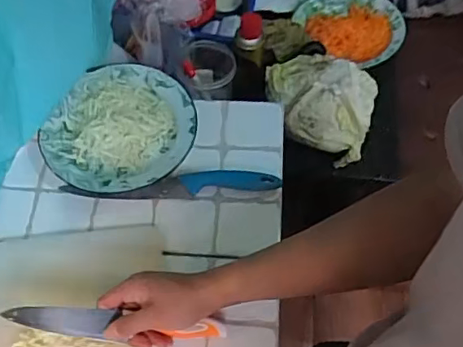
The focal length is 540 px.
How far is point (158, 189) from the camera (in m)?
0.698
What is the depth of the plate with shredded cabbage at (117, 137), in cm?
73.7
